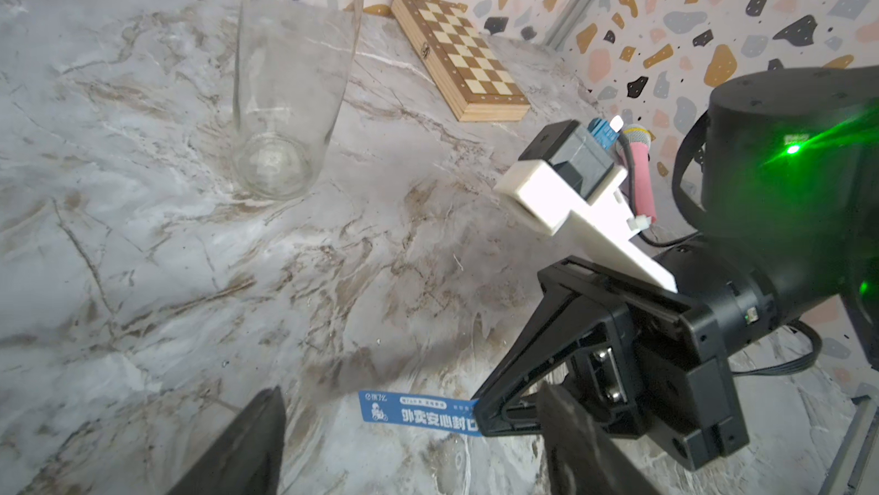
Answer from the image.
What is the Euclidean distance from the gripper fingertips to the label at (385, 407)? Give it in centimetres.
Answer: About 12.7 cm
